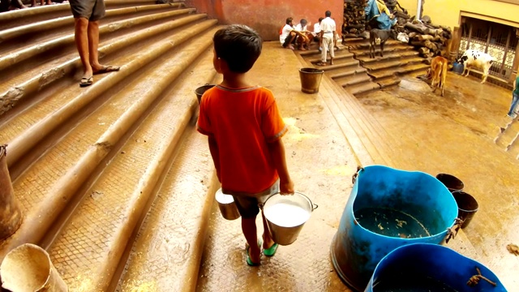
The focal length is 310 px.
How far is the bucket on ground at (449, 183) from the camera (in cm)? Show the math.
Edges: (441, 173), (460, 190)
Real span ≈ 35.5 cm
Apparent span = √((460 - 441)² + (190 - 173)²) = 25 px
Depth = focal length · real span / apparent span = 310 · 35.5 / 25 = 440.2 cm
